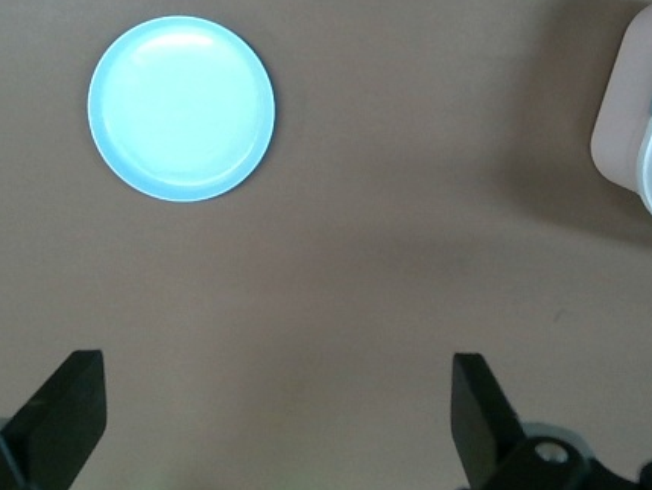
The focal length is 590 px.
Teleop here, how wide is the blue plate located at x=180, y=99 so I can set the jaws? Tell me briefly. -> 18.5 centimetres
